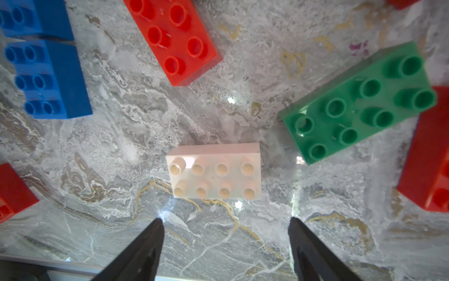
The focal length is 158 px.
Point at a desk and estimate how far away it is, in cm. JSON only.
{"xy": [109, 145], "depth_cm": 13.7}
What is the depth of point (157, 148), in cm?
13.0
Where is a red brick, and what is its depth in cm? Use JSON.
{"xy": [175, 35], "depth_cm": 8.6}
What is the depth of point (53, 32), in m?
0.105
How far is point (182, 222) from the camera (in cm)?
14.8
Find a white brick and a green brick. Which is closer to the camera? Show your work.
White brick: at (214, 170), depth ≈ 10.3 cm
Green brick: at (359, 102), depth ≈ 8.0 cm
Depths: 8.0 < 10.3
Closer: green brick
